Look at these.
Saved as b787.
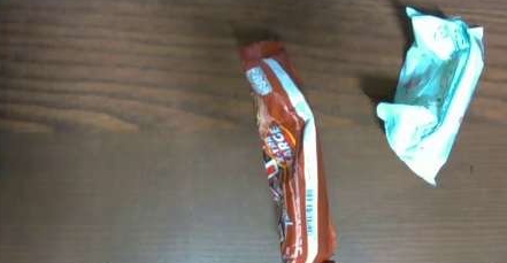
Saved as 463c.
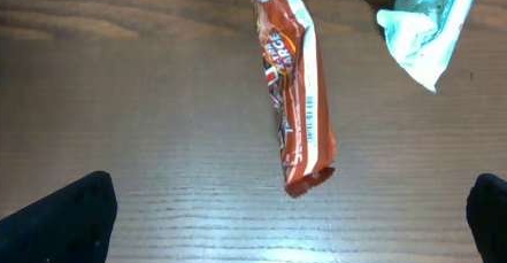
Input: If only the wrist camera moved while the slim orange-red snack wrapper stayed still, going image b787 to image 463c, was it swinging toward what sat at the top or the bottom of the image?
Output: the bottom
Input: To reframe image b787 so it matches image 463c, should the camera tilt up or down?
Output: down
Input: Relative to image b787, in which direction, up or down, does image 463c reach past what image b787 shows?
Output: down
